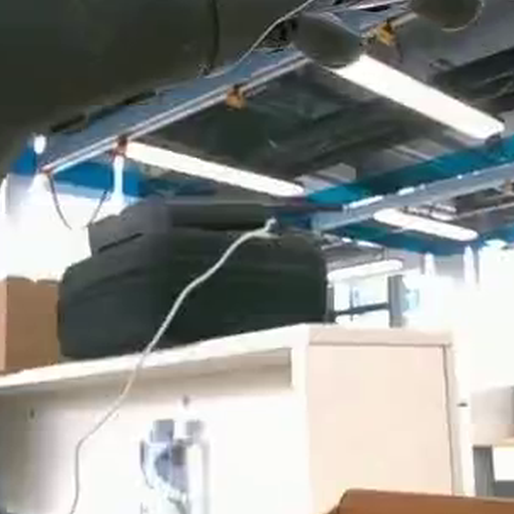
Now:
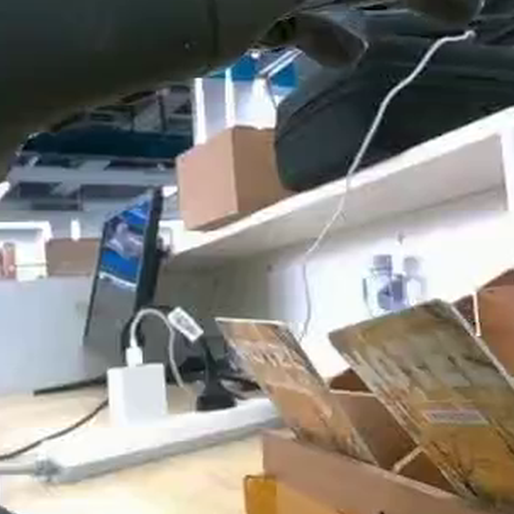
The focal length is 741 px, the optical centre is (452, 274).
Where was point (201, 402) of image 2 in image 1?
out of view
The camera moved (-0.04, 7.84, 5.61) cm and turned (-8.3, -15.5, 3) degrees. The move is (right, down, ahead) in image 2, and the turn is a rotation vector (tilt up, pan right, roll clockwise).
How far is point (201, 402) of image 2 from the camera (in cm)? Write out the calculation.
Same point in image 1: out of view, so can't triangulate
Depth ~ 68.4 cm
